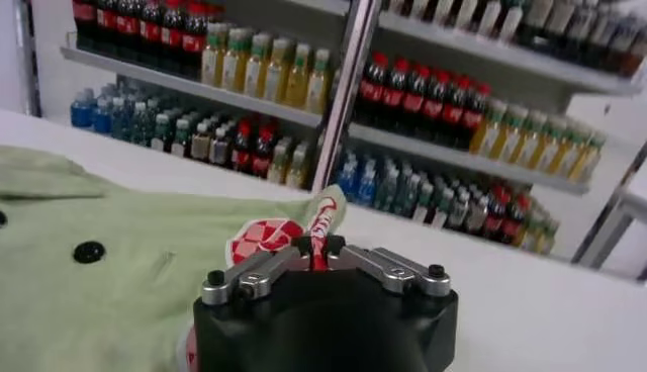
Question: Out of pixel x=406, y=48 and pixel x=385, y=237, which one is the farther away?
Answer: Pixel x=406, y=48 sits farther back.

